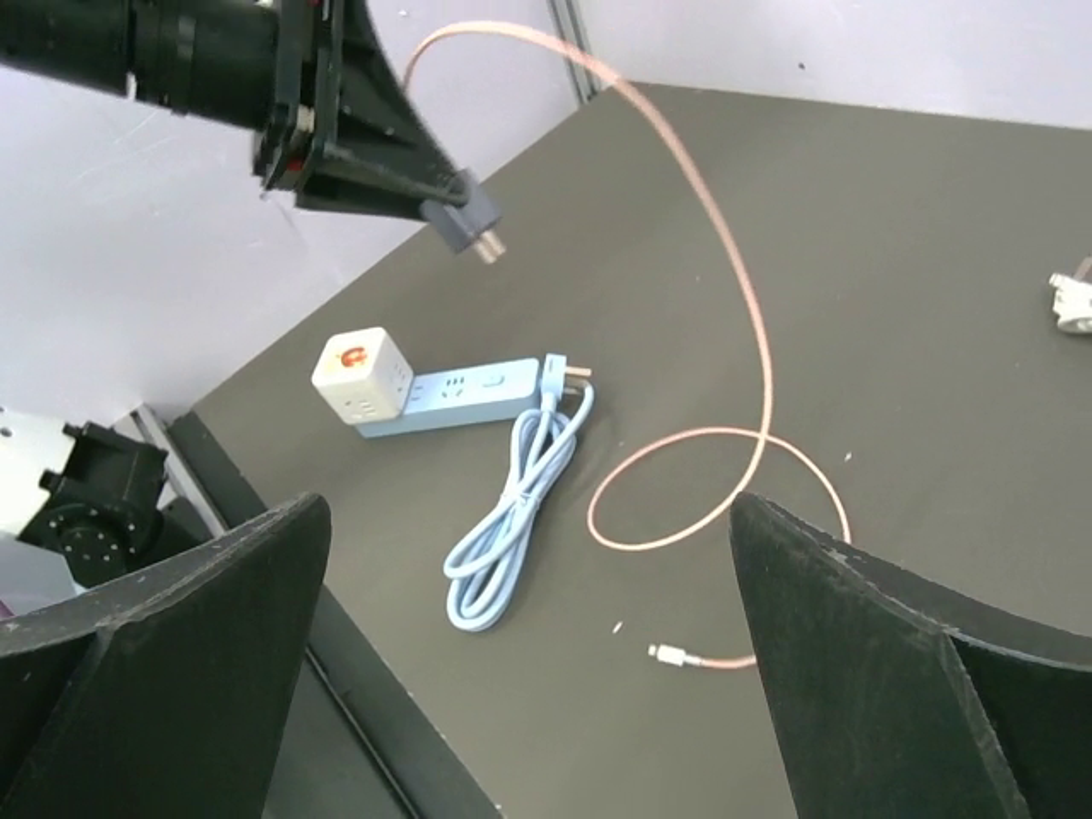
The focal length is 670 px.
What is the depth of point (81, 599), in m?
0.088
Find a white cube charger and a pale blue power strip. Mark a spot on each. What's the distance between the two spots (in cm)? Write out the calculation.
White cube charger: at (362, 376), depth ≈ 51.9 cm
Pale blue power strip: at (483, 393), depth ≈ 54.6 cm
Offset in the image plane ≈ 9.2 cm
Depth offset = 54.6 - 51.9 = 2.7 cm
Total distance = sqrt(offset in the image plane^2 + depth offset^2) = sqrt(9.2^2 + 2.7^2) = 9.6 cm
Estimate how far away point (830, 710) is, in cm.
9.9
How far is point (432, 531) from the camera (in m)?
0.504
